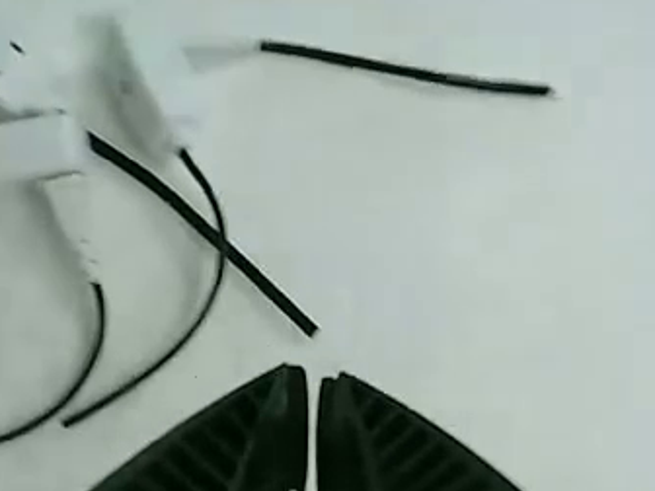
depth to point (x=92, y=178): 13.6 inches
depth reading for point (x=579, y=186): 14.8 inches
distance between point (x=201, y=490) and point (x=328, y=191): 10.2 inches
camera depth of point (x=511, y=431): 13.6 inches
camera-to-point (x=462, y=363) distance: 13.7 inches
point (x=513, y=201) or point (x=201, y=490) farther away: point (x=513, y=201)
